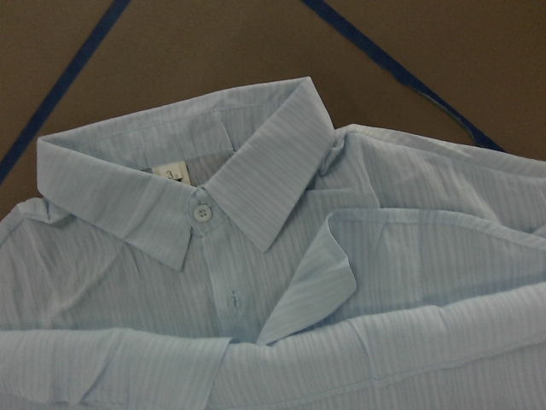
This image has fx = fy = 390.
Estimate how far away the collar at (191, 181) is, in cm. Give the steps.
Actual size: about 19.5 cm
Opposite edges: (65, 210), (327, 152)
Size in pixels = sqrt((327 - 65)^2 + (210 - 152)^2) = 268 px
Distance from the camera = focal length * actual size / size in pixels = 390 * 19.5 / 268 = 28.4 cm
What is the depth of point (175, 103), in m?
0.284
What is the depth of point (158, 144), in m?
0.284
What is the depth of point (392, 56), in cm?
27.4
